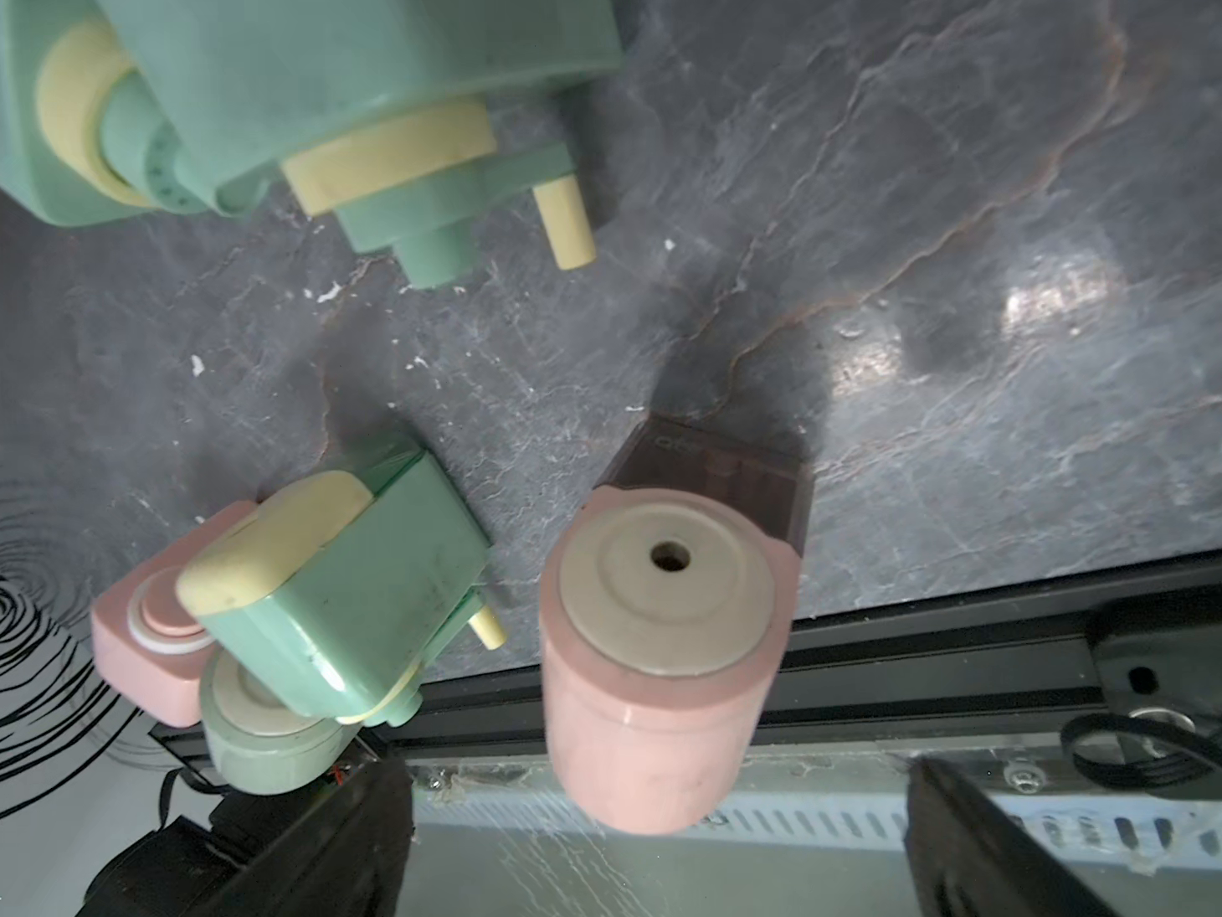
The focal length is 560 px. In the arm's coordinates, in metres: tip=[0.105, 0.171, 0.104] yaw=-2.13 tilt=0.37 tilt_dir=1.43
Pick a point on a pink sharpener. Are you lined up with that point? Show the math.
Pink sharpener: at (670, 580)
Where the gripper would land: (683, 716)
Error right in the image ≈ -0.009 m
Error up in the image ≈ 0.012 m
Image right, in the arm's axes = (cos(yaw), sin(yaw)) = (cos(-2.13), sin(-2.13)) = (-0.531, -0.848)
Image up, in the arm's axes = (-sin(yaw), cos(yaw)) = (0.848, -0.531)
Move = error right * image right + error up * image up = -0.009 * (-0.531, -0.848) + 0.012 * (0.848, -0.531) = (0.015, 0.001) m
Goal = tip + move = (0.105, 0.171) + (0.015, 0.001) = (0.120, 0.172) m
Length of the move = sqrt(0.015^2 + 0.001^2) = 0.015 m
Lined up (within 0.02 m)? 0.015 < 0.02, so yes
